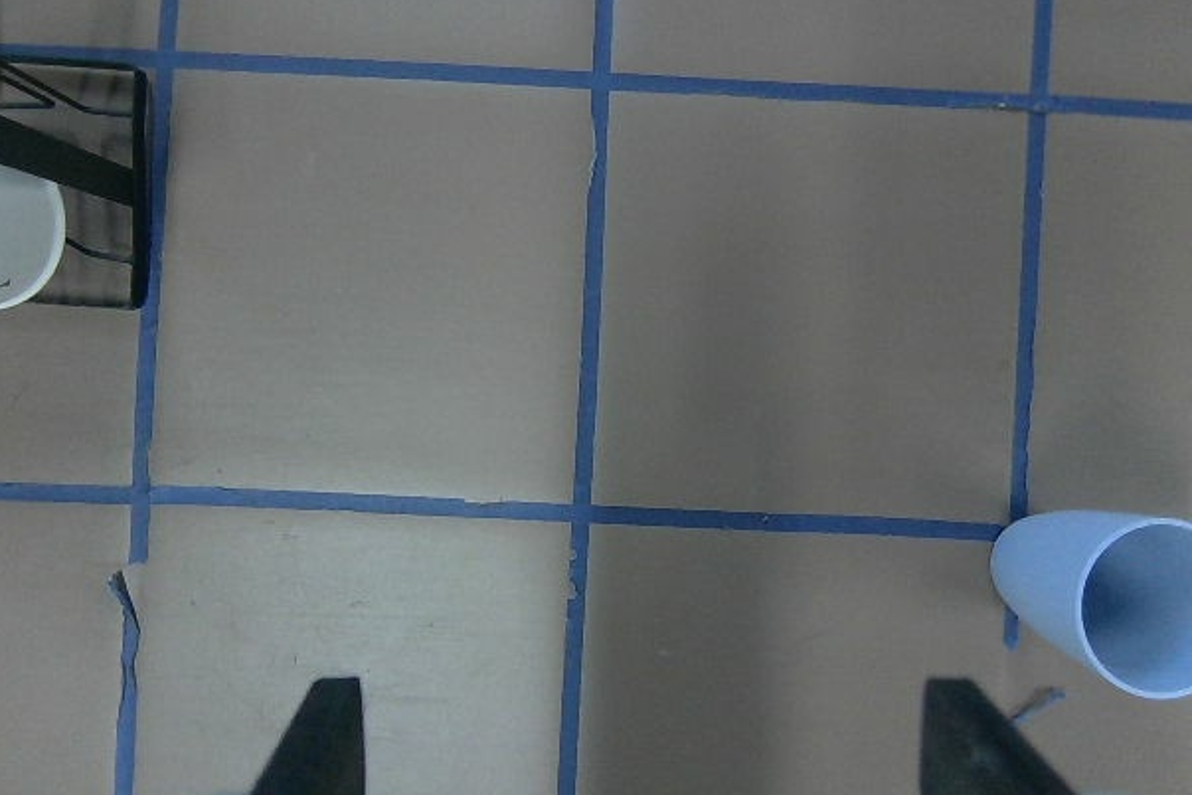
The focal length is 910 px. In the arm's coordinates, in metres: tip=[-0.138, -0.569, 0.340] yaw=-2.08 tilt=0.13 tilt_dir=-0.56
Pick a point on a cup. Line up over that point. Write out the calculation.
Cup: at (1098, 606)
Where the gripper would land: (584, 488)
Offset right in the image: about 0.274 m
Offset up in the image: about -0.064 m
Image right, in the arm's axes = (cos(yaw), sin(yaw)) = (cos(-2.08), sin(-2.08)) = (-0.487, -0.873)
Image up, in the arm's axes = (-sin(yaw), cos(yaw)) = (0.873, -0.487)
Move = offset right * image right + offset up * image up = 0.274 * (-0.487, -0.873) + (-0.064) * (0.873, -0.487) = (-0.189, -0.208) m
Goal = tip + move = (-0.138, -0.569) + (-0.189, -0.208) = (-0.327, -0.777) m
Length of the move = sqrt((-0.189)^2 + (-0.208)^2) = 0.281 m
Lined up before moving (within 0.02 m)? 0.281 >= 0.02, so no
